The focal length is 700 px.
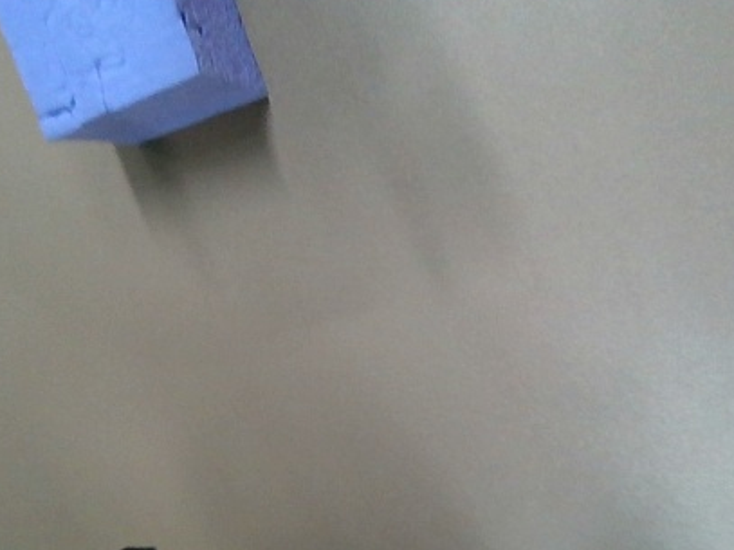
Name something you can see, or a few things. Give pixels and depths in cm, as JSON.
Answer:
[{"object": "purple block", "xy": [118, 18], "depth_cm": 23.3}]

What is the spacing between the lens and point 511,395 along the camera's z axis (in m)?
0.282

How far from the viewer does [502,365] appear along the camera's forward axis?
0.282 meters

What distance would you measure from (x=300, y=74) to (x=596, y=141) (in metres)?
0.117

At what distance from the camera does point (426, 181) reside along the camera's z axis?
27.8 centimetres

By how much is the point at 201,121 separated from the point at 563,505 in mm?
219

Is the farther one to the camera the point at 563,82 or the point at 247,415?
the point at 247,415

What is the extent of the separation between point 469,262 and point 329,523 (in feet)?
0.437

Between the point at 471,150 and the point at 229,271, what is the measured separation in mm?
112

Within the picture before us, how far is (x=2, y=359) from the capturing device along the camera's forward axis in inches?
12.95

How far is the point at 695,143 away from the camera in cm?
25.6

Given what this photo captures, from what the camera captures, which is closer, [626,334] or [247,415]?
[626,334]

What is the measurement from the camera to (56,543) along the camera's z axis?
0.338 meters

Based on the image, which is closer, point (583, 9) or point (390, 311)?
point (583, 9)

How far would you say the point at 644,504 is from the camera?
0.909 ft

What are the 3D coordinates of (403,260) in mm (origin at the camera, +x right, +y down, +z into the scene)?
(15, -6, 284)

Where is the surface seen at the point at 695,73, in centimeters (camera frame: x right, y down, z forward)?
(12.0, -7.4, 25.3)

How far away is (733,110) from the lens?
25.1 centimetres
